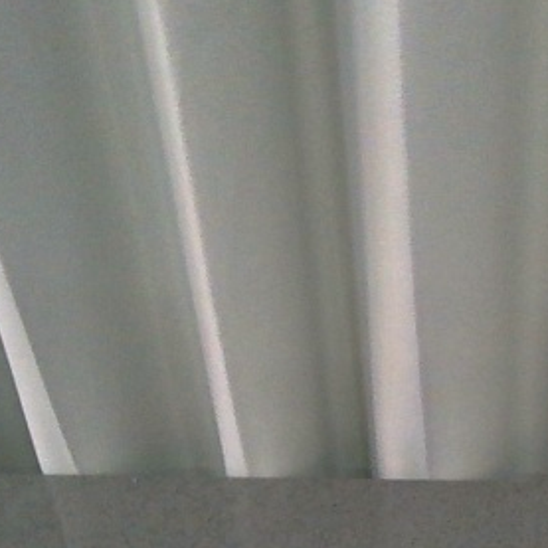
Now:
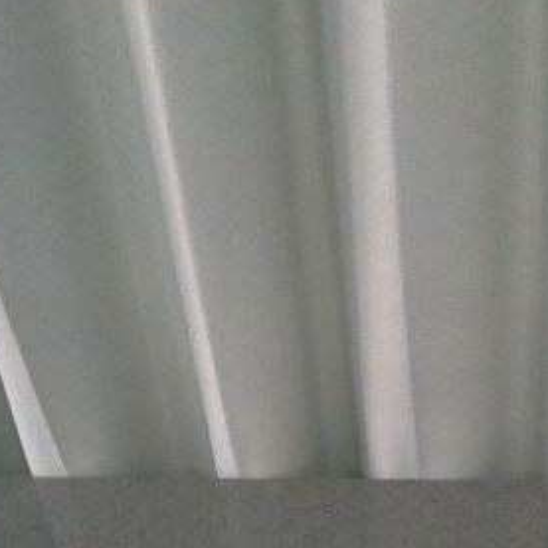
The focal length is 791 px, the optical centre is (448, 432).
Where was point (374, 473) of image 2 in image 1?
[384, 473]
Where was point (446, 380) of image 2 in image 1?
[456, 381]
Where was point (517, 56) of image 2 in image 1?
[530, 57]
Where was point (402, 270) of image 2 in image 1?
[413, 270]
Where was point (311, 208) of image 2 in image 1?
[323, 208]
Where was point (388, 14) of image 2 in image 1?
[402, 14]
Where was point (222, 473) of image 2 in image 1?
[231, 472]
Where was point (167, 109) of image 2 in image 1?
[180, 108]
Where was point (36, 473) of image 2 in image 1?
[47, 470]
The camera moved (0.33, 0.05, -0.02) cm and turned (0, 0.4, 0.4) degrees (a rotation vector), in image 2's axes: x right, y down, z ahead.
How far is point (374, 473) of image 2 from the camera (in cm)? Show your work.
In image 1: (384, 473)
Lens distortion: small
Without the rotation = (384, 473) rotated by (0, -0.4, -0.4) degrees = (379, 473)
Parallax in x = 379 - 374 = 5 px, too small to triangulate
Estimated depth ≈ 68.4 cm
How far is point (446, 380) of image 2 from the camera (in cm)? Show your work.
In image 1: (456, 381)
Lens distortion: small
Without the rotation = (456, 381) rotated by (0, -0.4, -0.4) degrees = (450, 381)
Parallax in x = 450 - 446 = 4 px, too small to triangulate
Estimated depth ≈ 63.2 cm
